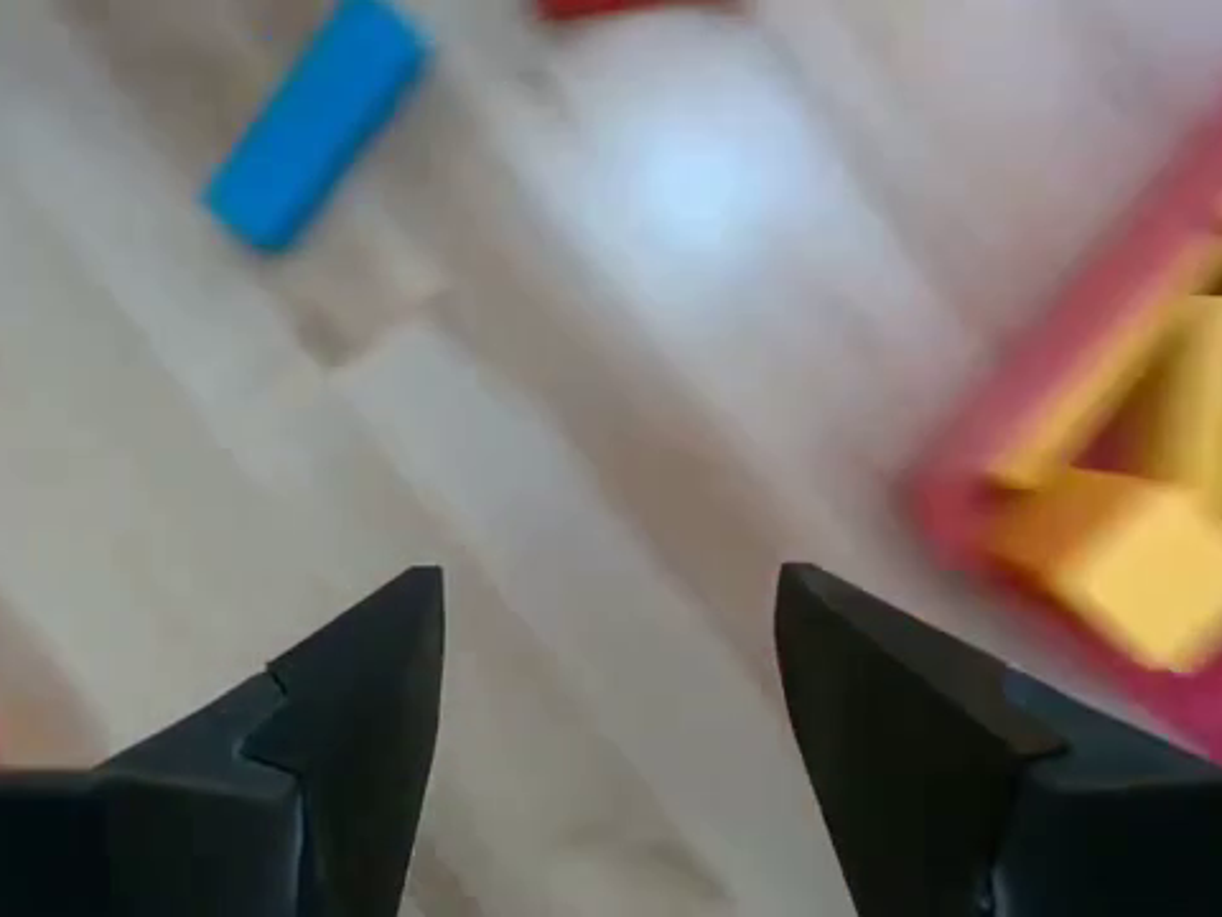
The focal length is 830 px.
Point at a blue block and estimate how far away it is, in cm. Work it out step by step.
Pixel: (360, 64)
Edges: (277, 92), (358, 153)
Apparent span = √((358 - 277)² + (153 - 92)²) = 101 px
Actual span ≈ 2.8 cm
Distance from the camera = focal length · actual span / apparent span = 830 · 2.8 / 101 = 23.0 cm
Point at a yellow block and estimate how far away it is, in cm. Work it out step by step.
Pixel: (1108, 536)
Edges: (1088, 624), (1186, 493)
Apparent span = √((1186 - 1088)² + (624 - 493)²) = 164 px
Actual span ≈ 3.2 cm
Distance from the camera = focal length · actual span / apparent span = 830 · 3.2 / 164 = 16.2 cm
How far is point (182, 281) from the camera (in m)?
0.26
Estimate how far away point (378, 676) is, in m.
0.08
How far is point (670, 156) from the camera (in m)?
0.23
